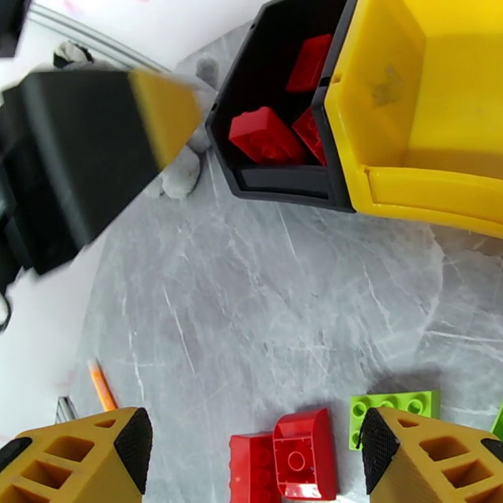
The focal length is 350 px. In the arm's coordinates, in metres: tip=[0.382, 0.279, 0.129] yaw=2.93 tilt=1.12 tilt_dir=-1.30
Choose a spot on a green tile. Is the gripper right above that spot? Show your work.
Green tile: at (419, 402)
Where the gripper would land: (407, 405)
Gap right in the image: about 0.015 m
Gap up in the image: about 0.001 m
Image right, in the arm's axes = (cos(yaw), sin(yaw)) = (cos(2.93), sin(2.93)) = (-0.978, 0.210)
Image up, in the arm's axes = (-sin(yaw), cos(yaw)) = (-0.210, -0.978)
Move = gap right * image right + gap up * image up = 0.015 * (-0.978, 0.210) + 0.001 * (-0.210, -0.978) = (-0.015, 0.002) m
Target = tip + move = (0.382, 0.279) + (-0.015, 0.002) = (0.367, 0.281) m
Length of the move = sqrt((-0.015)^2 + 0.002^2) = 0.015 m
Lined up (within 0.02 m)? 0.015 < 0.02, so yes
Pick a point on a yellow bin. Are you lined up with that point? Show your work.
Yellow bin: at (445, 103)
Where the gripper would land: (407, 405)
Gap right in the image: about 0.072 m
Gap up in the image: about 0.177 m
Image right, in the arm's axes = (cos(yaw), sin(yaw)) = (cos(2.93), sin(2.93)) = (-0.978, 0.210)
Image up, in the arm's axes = (-sin(yaw), cos(yaw)) = (-0.210, -0.978)
Move = gap right * image right + gap up * image up = 0.072 * (-0.978, 0.210) + 0.177 * (-0.210, -0.978) = (-0.108, -0.158) m
Target = tip + move = (0.382, 0.279) + (-0.108, -0.158) = (0.274, 0.121) m
Length of the move = sqrt((-0.108)^2 + (-0.158)^2) = 0.191 m
Lined up (within 0.02 m)? 0.191 >= 0.02, so no
